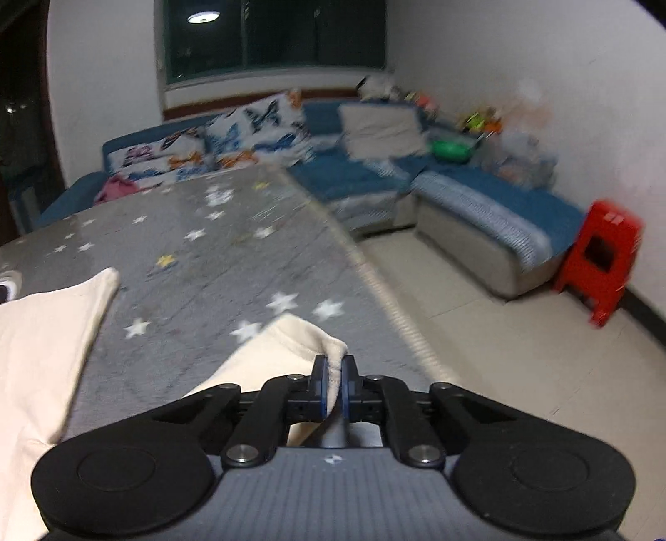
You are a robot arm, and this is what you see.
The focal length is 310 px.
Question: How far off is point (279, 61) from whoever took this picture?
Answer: I'd estimate 213.6 centimetres.

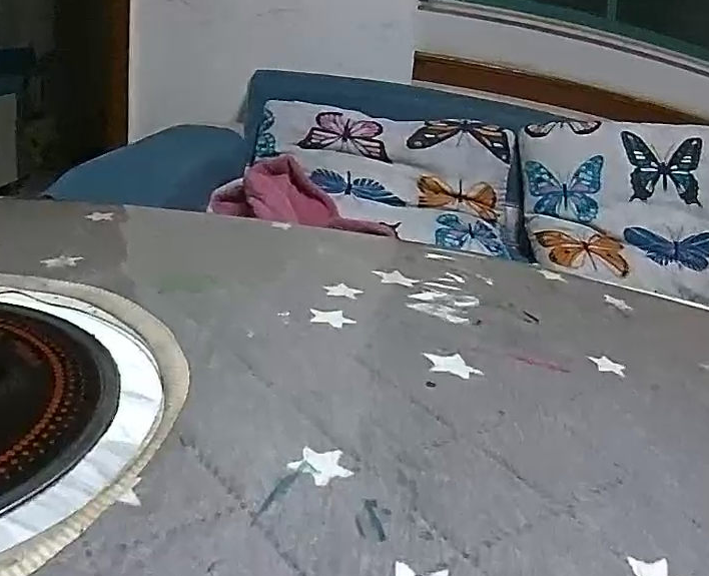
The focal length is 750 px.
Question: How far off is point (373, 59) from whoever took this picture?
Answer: I'd estimate 196.2 centimetres.

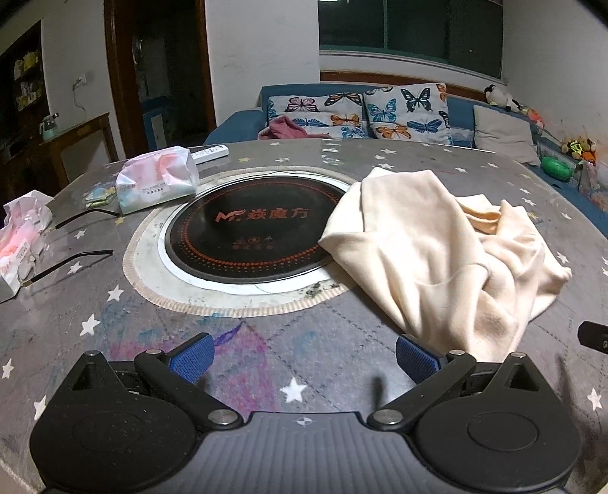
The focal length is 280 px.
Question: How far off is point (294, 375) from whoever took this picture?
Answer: I'd estimate 17.2 centimetres.

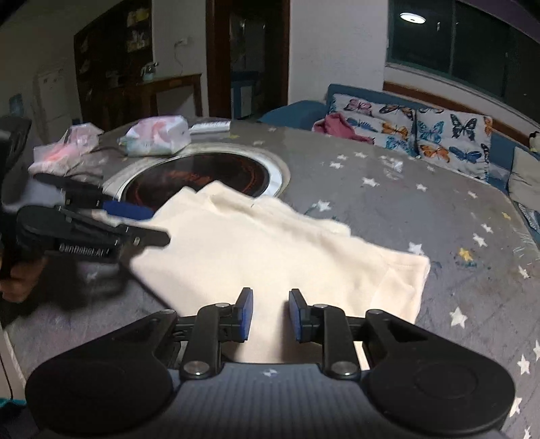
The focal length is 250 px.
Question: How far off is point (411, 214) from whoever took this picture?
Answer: I'd estimate 30.0 centimetres.

